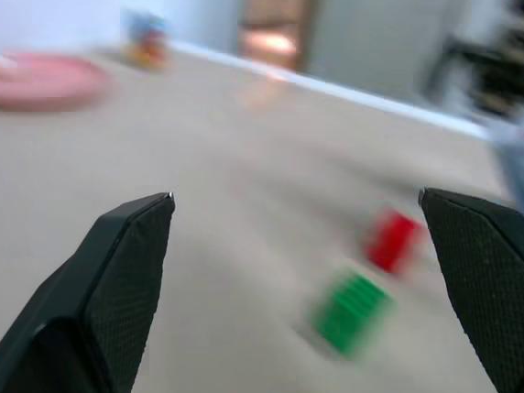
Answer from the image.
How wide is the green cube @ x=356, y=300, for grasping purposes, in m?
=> 0.027 meters.
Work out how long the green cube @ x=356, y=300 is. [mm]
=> 45 millimeters.
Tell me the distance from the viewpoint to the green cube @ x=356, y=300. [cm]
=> 21.8 centimeters.
